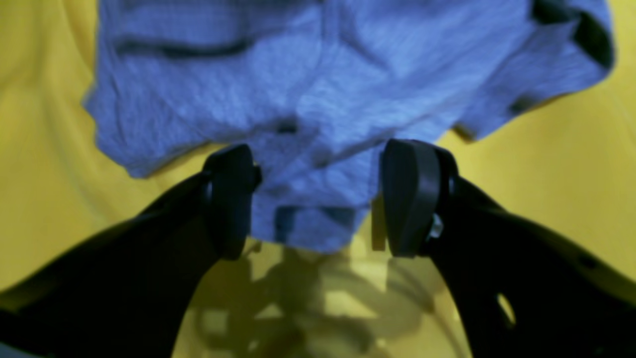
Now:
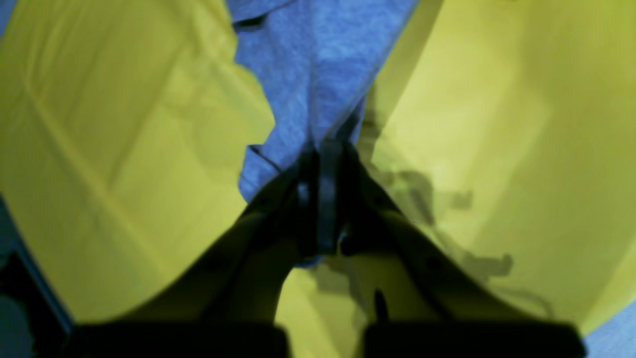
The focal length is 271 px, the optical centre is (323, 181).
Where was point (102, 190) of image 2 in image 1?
out of view
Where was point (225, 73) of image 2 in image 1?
[57, 109]
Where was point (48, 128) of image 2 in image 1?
out of view
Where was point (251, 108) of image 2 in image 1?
[82, 174]
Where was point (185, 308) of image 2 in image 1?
on the gripper
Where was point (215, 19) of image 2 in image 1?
[70, 29]
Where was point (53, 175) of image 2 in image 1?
out of view
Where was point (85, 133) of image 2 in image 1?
out of view
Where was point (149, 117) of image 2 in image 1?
out of view
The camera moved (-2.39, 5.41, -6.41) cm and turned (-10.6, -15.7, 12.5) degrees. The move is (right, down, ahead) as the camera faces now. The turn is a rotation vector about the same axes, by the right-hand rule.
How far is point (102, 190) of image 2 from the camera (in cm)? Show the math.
Same point in image 1: out of view, so can't triangulate
Depth by eye ≈ 30.7 cm
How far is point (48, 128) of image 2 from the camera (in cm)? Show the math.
Same point in image 1: out of view, so can't triangulate
Depth by eye ≈ 32.5 cm
